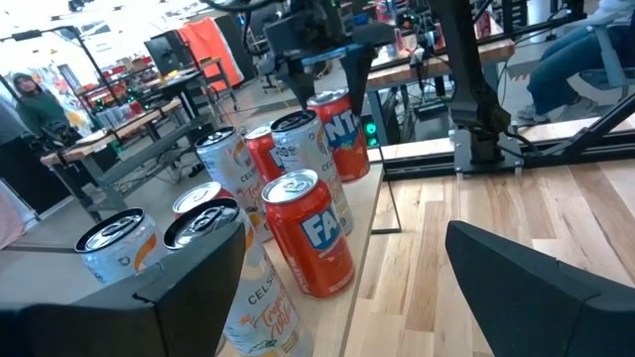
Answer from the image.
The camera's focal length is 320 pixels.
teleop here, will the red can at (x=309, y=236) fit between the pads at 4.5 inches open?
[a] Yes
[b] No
a
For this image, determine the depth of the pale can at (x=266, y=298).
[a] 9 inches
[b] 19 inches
a
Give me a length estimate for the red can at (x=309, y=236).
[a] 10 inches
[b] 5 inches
b
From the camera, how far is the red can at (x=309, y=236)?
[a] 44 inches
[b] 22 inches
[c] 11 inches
c
